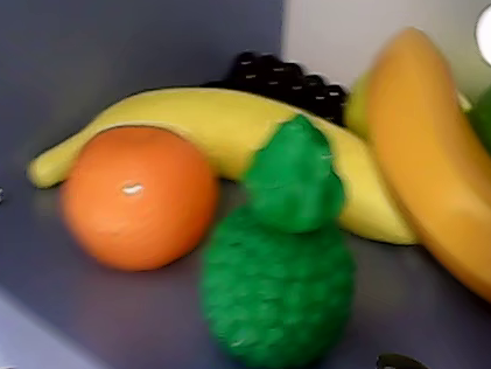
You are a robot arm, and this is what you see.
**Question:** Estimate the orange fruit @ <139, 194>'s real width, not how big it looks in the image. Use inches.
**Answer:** 2.0

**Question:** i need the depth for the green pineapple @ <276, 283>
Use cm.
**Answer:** 20.1

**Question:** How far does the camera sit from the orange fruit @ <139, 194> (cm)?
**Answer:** 25.3

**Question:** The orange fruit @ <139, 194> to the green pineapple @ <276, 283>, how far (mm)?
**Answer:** 75

